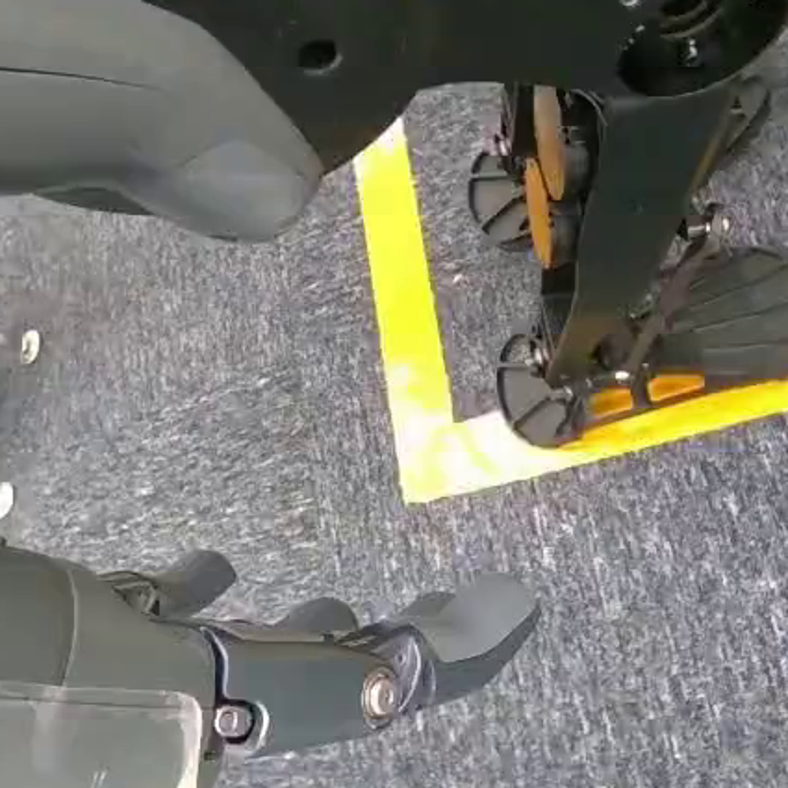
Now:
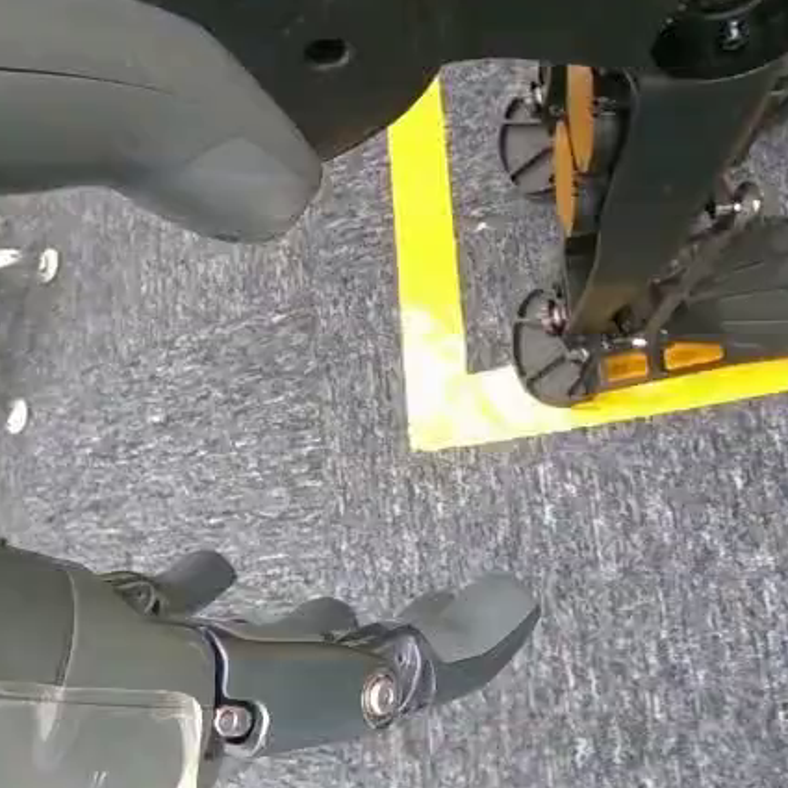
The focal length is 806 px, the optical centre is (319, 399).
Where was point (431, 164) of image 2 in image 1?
[403, 221]
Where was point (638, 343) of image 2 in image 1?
[621, 377]
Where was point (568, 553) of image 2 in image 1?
[570, 594]
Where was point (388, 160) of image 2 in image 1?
[361, 221]
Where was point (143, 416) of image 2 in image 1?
[131, 489]
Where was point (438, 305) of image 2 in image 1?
[420, 357]
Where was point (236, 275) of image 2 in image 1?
[218, 343]
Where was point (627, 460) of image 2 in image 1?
[621, 495]
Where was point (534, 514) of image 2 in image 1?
[533, 557]
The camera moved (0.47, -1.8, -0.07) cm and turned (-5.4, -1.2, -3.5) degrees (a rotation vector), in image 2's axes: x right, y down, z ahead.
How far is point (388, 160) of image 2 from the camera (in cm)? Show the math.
Match in image 1: (361, 221)
Lens distortion: small
Without the rotation = (361, 221) rotated by (5.4, 1.2, 3.5) degrees = (393, 143)
Shift in y = 143 - 160 = -17 px
Pixels from centre = 143 - 399 = -256 px
Depth = (focal length × move down - pixels from centre × move ahead) / shift = (806 × (-1.8) - (-256) × (-0.07)) / (-17) = (-1450.8 - 17.92) / (-17) = -1468.72 / (-17) = 86.4 cm
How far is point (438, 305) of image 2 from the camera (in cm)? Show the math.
Match in image 1: (420, 357)
Lens distortion: small
Without the rotation = (420, 357) rotated by (5.4, 1.2, 3.5) degrees = (443, 287)
Shift in y = 287 - 305 = -18 px
Pixels from centre = 287 - 399 = -112 px
Depth = (focal length × move down - pixels from centre × move ahead) / shift = (806 × (-1.8) - (-112) × (-0.07)) / (-18) = (-1450.8 - 7.84) / (-18) = -1458.64 / (-18) = 81.0 cm
